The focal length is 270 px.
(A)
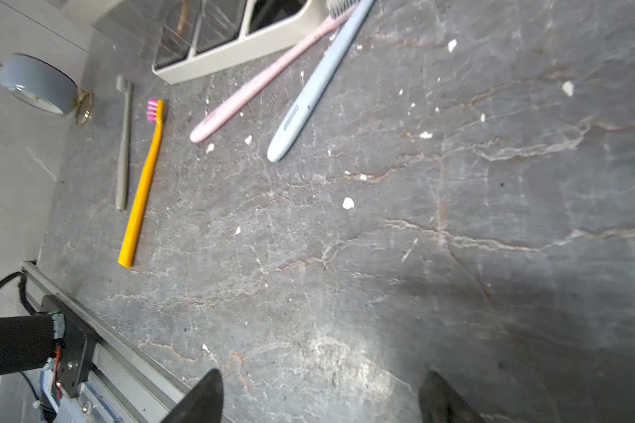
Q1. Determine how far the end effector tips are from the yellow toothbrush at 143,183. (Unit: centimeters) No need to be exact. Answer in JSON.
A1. {"result_cm": 30}

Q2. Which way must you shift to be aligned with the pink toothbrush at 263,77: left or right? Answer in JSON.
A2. {"result": "left"}

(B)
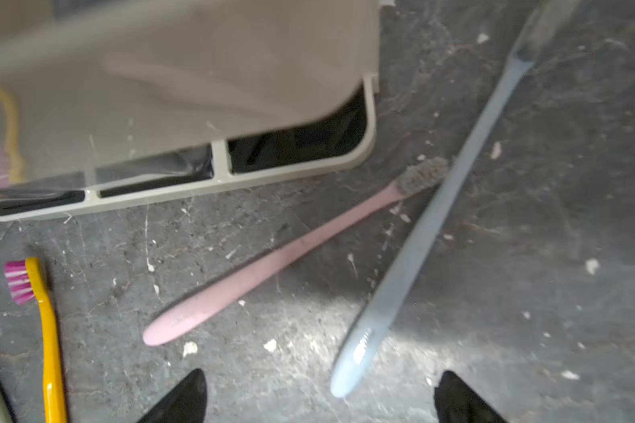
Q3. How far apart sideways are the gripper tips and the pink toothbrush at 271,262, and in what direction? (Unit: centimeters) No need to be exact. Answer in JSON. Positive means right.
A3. {"right_cm": -3}

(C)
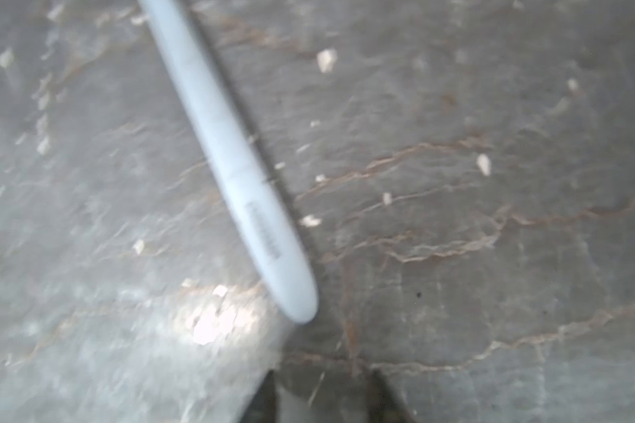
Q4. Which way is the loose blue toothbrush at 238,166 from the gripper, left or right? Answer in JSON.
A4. {"result": "left"}

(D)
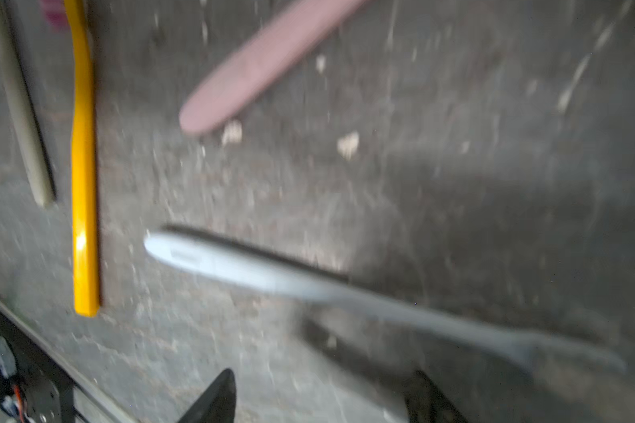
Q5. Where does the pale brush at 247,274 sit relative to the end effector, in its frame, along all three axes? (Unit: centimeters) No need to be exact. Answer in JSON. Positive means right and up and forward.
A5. {"right_cm": -4, "up_cm": 2, "forward_cm": 3}

